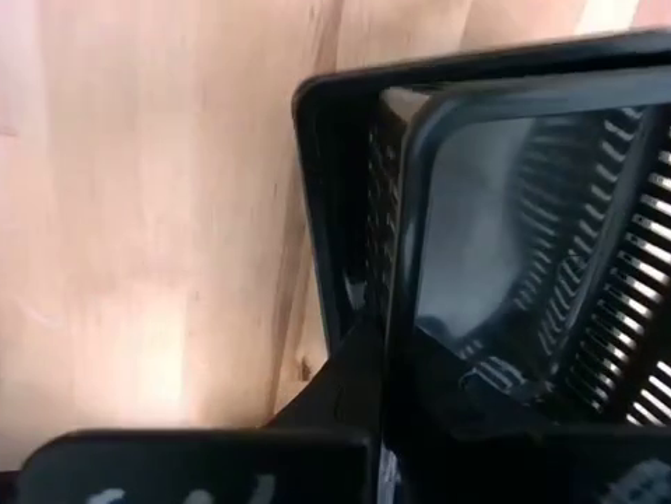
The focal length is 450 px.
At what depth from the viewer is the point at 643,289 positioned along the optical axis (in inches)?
6.76

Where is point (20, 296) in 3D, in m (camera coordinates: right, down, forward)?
(-0.140, 0.020, 0.202)

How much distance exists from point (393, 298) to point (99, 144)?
14.9cm

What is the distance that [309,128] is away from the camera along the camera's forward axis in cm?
15.2

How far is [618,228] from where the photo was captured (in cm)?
17.5

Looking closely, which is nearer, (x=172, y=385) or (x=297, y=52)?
(x=297, y=52)

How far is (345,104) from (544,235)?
0.315 feet

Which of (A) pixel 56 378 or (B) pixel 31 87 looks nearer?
(B) pixel 31 87

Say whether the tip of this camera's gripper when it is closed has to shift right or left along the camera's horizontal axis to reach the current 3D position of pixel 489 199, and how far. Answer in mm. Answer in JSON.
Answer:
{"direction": "right", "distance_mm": 46}

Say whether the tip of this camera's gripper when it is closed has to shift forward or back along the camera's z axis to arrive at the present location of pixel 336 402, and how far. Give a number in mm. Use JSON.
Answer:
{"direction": "back", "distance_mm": 44}

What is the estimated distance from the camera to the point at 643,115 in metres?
0.156

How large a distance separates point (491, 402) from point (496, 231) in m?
0.124

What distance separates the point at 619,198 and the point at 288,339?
0.161 meters

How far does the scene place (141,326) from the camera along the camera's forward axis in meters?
0.222

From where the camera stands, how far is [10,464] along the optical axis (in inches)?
9.52

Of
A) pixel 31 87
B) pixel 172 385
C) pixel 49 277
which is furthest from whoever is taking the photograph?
pixel 172 385

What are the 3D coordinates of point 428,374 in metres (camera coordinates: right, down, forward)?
(0.015, 0.020, 0.074)

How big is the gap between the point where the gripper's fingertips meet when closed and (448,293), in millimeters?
86

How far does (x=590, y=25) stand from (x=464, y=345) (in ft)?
0.482

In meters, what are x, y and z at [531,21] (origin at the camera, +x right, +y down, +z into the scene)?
(0.081, -0.095, 0.184)

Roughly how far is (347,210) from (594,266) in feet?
0.348

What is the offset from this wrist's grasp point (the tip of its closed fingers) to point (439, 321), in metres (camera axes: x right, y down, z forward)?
(0.032, 0.011, 0.084)

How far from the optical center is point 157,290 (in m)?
0.215

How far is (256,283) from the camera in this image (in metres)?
0.216

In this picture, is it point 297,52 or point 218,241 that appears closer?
point 297,52

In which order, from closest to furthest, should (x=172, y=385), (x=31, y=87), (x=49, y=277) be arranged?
1. (x=31, y=87)
2. (x=49, y=277)
3. (x=172, y=385)

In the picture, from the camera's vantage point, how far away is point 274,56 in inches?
6.82
